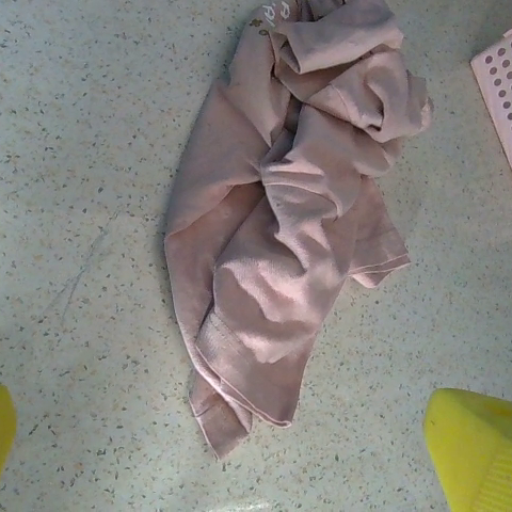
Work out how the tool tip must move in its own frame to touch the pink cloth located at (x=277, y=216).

0.040m right, 0.032m down, 0.198m forward

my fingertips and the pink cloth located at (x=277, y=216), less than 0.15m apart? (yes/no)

no

